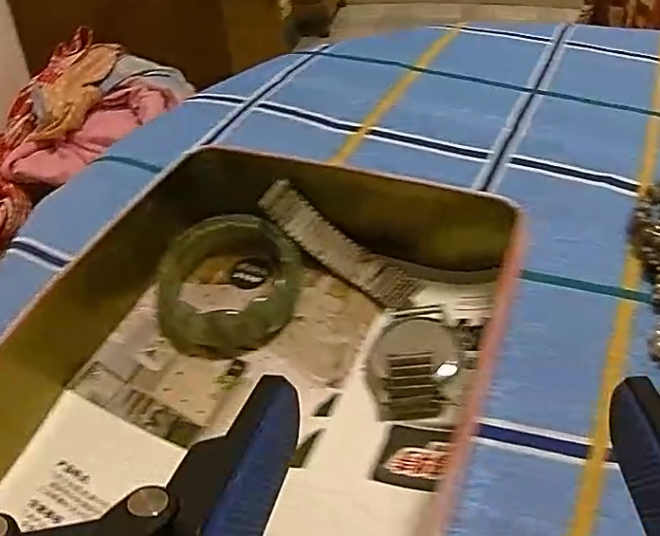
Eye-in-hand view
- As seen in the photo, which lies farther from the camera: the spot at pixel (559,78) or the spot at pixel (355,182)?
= spot at pixel (559,78)
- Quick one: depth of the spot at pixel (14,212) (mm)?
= 999
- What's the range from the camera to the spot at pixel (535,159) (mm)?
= 291
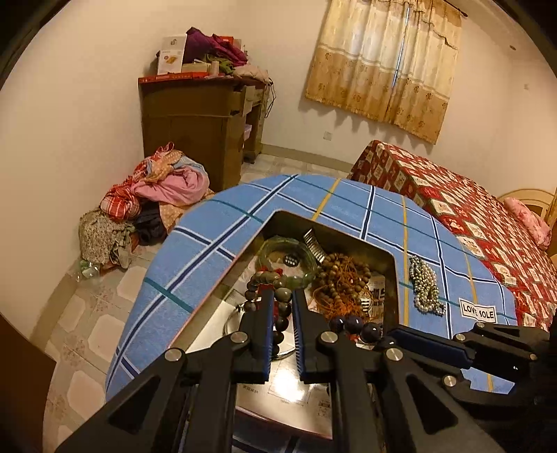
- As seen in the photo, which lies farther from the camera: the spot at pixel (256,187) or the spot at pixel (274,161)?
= spot at pixel (274,161)
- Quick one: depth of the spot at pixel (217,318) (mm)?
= 169
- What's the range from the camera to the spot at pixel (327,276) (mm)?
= 207
